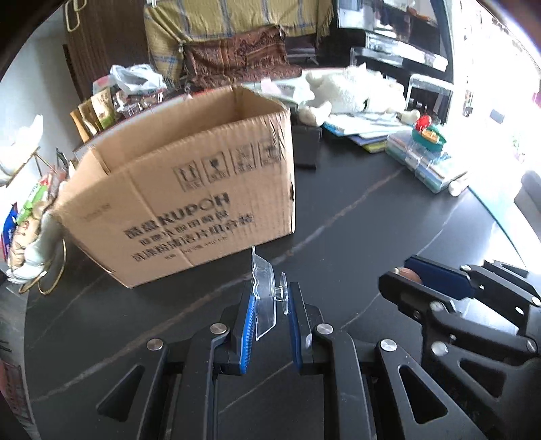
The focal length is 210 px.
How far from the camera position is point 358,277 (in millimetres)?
216

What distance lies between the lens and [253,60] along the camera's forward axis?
1058 millimetres

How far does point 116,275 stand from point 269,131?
0.228 metres

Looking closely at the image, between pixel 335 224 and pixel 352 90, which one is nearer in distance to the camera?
pixel 335 224

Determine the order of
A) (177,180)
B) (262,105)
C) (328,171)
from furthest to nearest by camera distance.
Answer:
1. (328,171)
2. (262,105)
3. (177,180)

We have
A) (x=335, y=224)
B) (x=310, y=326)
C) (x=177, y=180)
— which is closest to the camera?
(x=310, y=326)

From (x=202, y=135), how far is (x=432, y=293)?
6.76 inches

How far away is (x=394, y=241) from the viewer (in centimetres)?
23.7

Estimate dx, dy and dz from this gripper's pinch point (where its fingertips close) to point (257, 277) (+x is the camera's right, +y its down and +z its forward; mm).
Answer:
(-9, -8, 1)

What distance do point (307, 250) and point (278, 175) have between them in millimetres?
104

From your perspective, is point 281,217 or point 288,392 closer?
point 288,392

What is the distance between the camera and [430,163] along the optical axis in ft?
0.889

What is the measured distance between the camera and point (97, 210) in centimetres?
12.9

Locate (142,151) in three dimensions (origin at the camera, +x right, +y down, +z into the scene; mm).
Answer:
(-174, -113, 226)

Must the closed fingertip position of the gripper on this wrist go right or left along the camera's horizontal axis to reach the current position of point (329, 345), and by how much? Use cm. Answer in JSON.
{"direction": "right", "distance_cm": 2.3}

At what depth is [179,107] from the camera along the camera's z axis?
0.210 m

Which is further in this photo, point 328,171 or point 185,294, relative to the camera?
point 328,171

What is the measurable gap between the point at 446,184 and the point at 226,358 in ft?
1.347

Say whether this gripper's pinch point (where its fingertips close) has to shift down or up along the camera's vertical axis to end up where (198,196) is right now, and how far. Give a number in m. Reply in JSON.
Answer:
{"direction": "up", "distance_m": 0.067}

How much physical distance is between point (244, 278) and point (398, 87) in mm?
551

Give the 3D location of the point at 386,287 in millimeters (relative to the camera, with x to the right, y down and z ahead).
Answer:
(75, 34, 118)

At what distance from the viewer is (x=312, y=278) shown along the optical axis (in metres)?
0.223

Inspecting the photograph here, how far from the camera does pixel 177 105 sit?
207 mm

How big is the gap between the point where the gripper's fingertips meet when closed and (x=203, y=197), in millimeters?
93

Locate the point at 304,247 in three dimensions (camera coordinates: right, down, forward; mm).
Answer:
(40, 14, 246)

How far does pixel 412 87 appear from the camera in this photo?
3.378 ft

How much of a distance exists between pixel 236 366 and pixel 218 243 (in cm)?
16.4
